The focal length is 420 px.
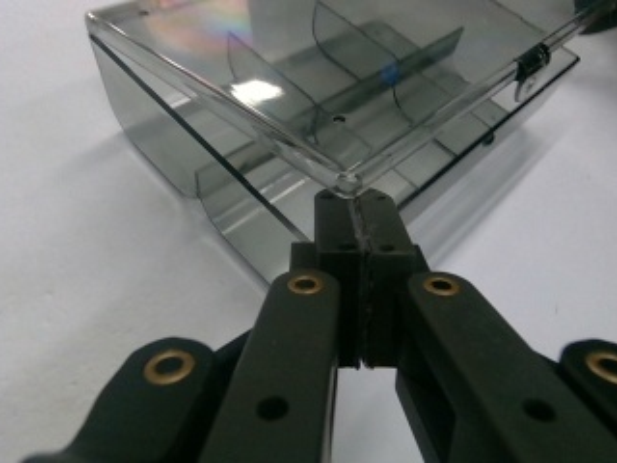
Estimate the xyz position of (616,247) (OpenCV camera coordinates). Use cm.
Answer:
(15.1, 0.8, 19.8)

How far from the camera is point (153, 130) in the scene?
154 mm

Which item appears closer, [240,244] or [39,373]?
[39,373]

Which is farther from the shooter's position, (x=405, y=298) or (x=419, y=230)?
(x=419, y=230)

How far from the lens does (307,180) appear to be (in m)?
0.186

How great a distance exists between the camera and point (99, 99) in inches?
7.70

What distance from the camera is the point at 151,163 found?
0.591 ft

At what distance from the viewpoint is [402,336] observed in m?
0.081

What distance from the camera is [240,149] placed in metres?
0.189

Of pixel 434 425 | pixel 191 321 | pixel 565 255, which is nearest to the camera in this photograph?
pixel 434 425

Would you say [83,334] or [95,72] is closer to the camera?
[83,334]

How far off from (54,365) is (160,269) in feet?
0.144

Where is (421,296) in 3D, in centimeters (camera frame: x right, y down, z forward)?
(2.0, 1.1, 7.3)

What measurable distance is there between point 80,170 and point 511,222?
193mm

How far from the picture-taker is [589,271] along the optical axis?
0.188 metres

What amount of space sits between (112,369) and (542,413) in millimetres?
125

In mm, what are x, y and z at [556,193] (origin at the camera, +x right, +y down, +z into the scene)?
(129, -20, 213)

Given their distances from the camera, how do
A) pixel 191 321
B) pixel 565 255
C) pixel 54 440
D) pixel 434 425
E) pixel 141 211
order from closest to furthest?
pixel 434 425 < pixel 54 440 < pixel 191 321 < pixel 141 211 < pixel 565 255

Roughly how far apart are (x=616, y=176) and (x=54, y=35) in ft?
1.015

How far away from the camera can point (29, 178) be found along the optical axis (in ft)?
0.547

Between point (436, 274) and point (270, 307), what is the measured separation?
3.2cm

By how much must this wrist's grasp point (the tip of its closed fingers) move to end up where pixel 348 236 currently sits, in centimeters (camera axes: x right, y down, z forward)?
(0.0, 0.6, -1.8)

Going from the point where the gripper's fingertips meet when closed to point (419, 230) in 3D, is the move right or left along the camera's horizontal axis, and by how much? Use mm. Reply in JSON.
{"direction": "right", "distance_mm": 40}

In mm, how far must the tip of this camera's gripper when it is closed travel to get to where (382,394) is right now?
71

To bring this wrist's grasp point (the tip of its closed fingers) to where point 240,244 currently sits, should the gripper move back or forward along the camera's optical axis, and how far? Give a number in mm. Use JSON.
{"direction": "forward", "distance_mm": 55}

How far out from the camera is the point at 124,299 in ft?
0.480

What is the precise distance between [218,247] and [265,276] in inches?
0.88
